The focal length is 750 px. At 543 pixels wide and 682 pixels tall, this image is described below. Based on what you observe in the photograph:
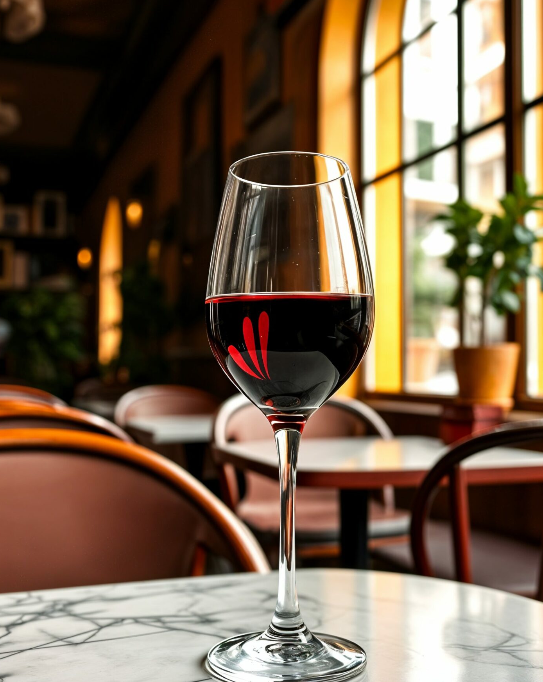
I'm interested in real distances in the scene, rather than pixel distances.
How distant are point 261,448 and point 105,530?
4.21 ft

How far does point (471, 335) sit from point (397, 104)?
156cm

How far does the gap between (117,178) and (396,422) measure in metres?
7.16

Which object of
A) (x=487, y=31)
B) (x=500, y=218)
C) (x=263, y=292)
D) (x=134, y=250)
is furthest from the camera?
(x=134, y=250)

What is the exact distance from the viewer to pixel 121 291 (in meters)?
7.15

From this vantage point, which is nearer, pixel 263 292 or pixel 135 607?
pixel 263 292

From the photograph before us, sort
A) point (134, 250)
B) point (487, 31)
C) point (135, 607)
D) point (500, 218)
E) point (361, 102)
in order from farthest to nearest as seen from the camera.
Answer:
point (134, 250) > point (361, 102) > point (487, 31) > point (500, 218) > point (135, 607)

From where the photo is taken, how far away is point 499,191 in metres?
3.14

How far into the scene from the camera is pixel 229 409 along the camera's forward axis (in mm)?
2482

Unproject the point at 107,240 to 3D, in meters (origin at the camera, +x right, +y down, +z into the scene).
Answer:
(-2.36, -1.44, 10.81)

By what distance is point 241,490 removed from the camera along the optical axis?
9.05 feet

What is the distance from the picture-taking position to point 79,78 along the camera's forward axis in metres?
8.11

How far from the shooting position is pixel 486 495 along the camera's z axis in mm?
3003

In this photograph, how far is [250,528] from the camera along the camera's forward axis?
2225 millimetres

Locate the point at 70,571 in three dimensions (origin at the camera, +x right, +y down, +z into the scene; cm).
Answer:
(-20, 23, 75)

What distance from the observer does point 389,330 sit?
4167 mm

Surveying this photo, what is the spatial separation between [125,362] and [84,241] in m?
5.41

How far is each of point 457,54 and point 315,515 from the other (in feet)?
7.32

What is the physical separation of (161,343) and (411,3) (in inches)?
181

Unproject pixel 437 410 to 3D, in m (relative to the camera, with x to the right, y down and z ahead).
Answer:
(0.75, 0.32, 3.41)

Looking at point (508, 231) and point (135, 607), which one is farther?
point (508, 231)

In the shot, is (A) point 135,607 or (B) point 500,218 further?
(B) point 500,218

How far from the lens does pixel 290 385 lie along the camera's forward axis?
44cm
